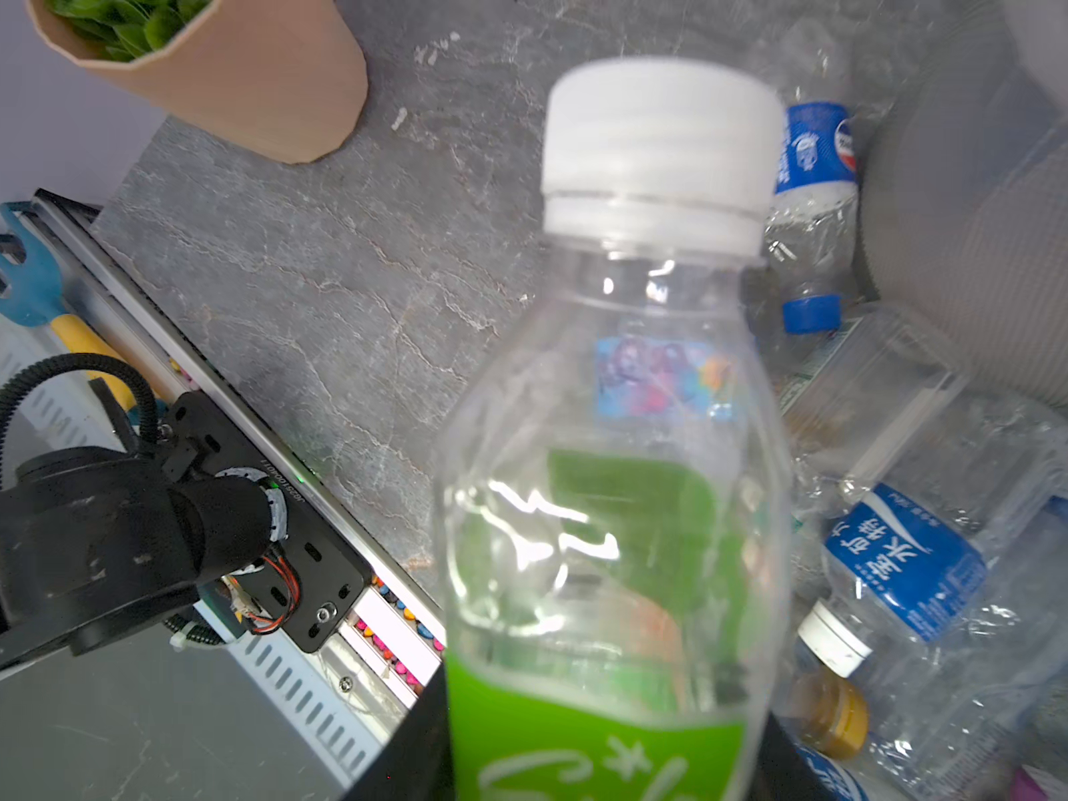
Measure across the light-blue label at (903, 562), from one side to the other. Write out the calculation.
Physical size ≈ 4.6 cm
Edge pixels: (875, 593), (942, 522)
Size in pixels = sqrt((942 - 875)^2 + (593 - 522)^2) = 98 px
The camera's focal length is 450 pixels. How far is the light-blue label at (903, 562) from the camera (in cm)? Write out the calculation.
Depth = focal length * physical size / size in pixels = 450 * 4.6 / 98 = 21.1 cm
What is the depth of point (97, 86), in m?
0.350
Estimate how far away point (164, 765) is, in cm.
33.8
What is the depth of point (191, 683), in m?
0.339
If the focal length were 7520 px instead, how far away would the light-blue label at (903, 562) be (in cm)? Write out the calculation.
Depth = focal length * physical size / size in pixels = 7520 * 4.6 / 98 = 353.0 cm
